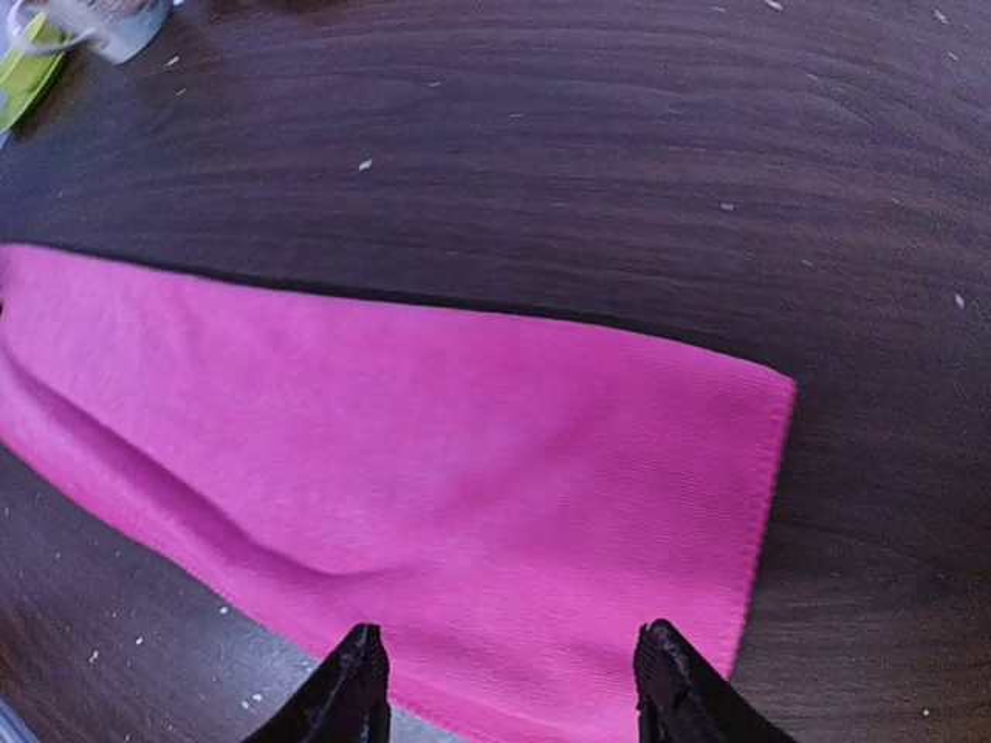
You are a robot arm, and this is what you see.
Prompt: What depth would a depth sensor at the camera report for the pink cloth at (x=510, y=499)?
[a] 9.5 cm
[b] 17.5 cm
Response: [b]

